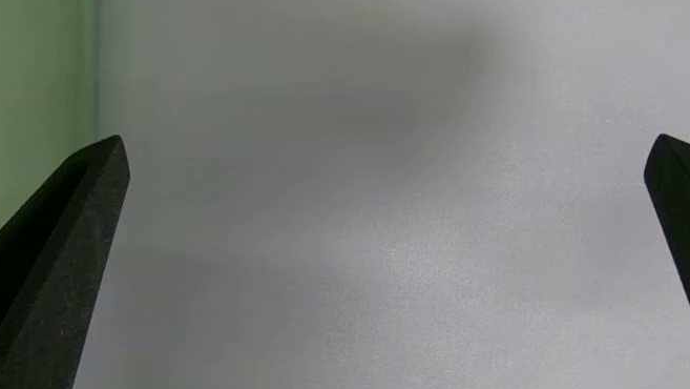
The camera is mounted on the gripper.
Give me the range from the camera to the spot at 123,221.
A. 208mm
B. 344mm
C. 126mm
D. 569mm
A.

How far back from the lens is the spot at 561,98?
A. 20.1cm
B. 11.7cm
A.

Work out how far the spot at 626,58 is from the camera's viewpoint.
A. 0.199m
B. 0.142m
A.

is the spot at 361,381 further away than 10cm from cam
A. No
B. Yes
B.

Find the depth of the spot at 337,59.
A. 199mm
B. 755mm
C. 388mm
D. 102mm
A.

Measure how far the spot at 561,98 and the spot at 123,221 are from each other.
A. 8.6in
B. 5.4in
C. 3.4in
B.

